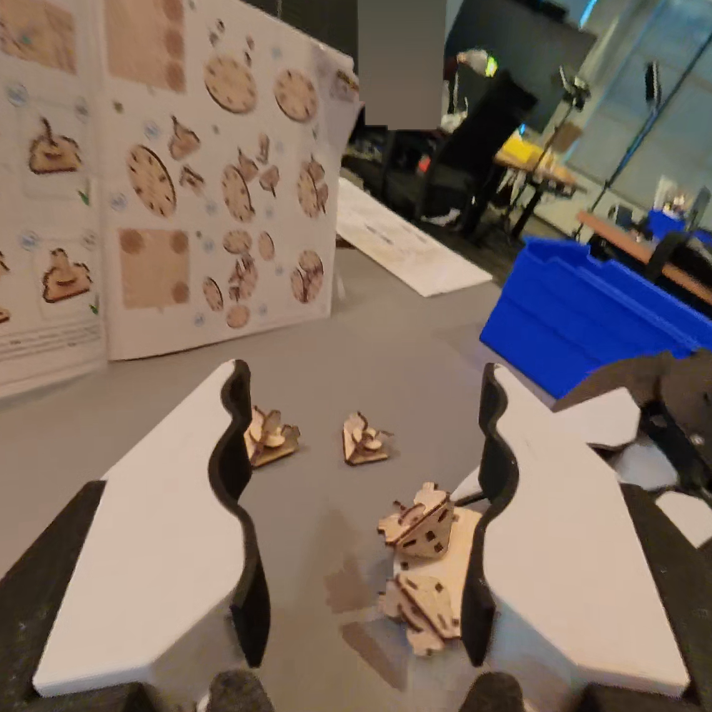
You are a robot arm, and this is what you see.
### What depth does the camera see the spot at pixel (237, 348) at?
Roughly 31.3 cm.

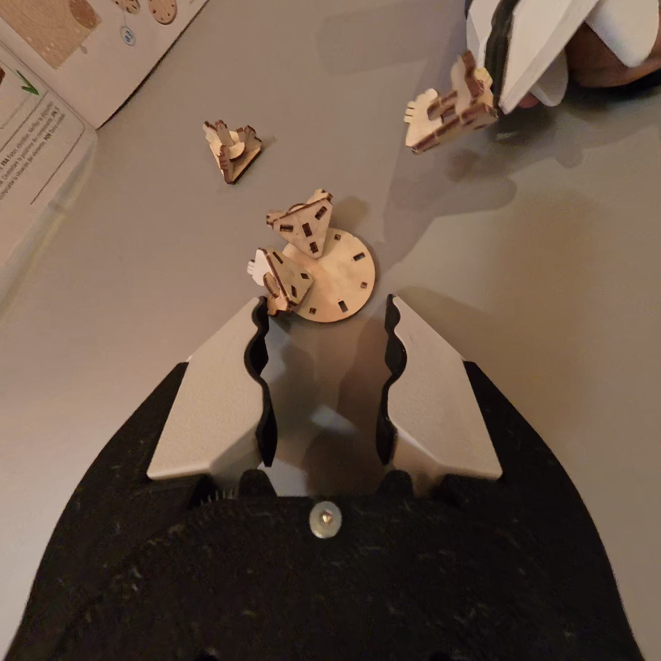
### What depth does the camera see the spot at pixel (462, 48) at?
Roughly 17.5 cm.

